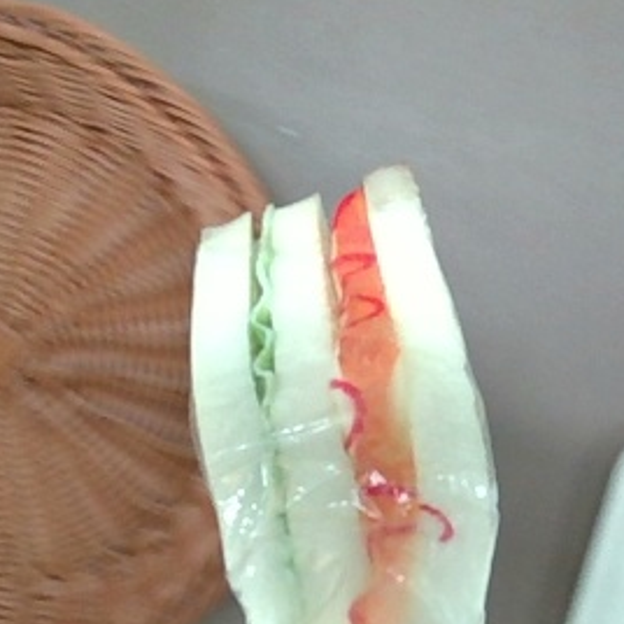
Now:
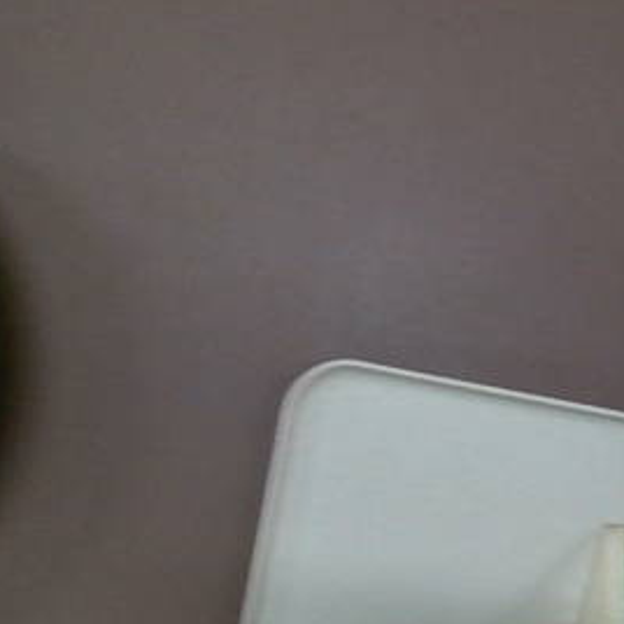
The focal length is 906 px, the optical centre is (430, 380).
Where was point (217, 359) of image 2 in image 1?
[539, 407]
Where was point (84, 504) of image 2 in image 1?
hidden
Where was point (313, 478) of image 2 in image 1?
out of view
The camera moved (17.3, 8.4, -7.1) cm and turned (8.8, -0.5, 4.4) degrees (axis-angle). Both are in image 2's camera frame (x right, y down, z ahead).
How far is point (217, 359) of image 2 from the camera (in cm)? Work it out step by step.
Same point in image 1: (539, 407)
Lens distortion: small
Corrected for the turn = (539, 407) rotated by (-8.8, 0.5, -4.4) degrees = (556, 539)
Disparity in x = 556 − 217 = 339 px
Pixels from centre = 556 − 430 = 126 px
Depth = (focal length × move right − pixels from centre × move ahead) / disparity = (906 × 17.3 − 126 × (-7.1)) / 339 = (15673.8 − (-894.6)) / 339 = 16568.4 / 339 = 48.9 cm
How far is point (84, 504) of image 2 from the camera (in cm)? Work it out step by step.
Same point in image 1: hidden, so can't triangulate
Depth by eye ≈ 48.5 cm
